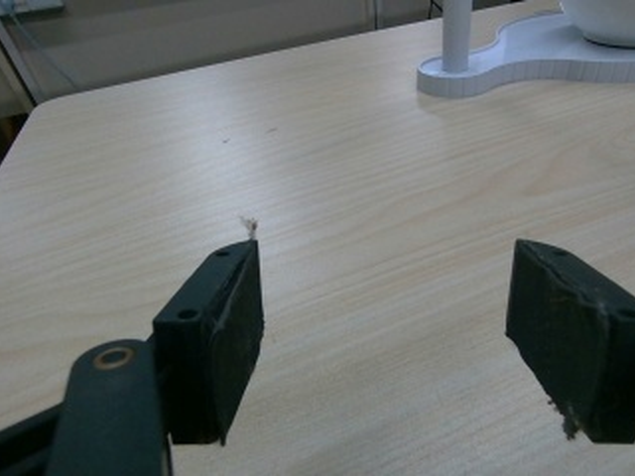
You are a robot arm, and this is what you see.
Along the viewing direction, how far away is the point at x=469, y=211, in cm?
Roughly 21.7 cm from the viewpoint.
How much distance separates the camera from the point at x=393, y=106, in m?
Around 0.339 m.
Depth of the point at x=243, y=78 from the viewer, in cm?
About 43.7 cm.
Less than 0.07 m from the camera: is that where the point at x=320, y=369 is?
no
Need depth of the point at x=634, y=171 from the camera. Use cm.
23.0 cm.
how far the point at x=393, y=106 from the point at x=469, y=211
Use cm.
About 15.4 cm, straight-line.
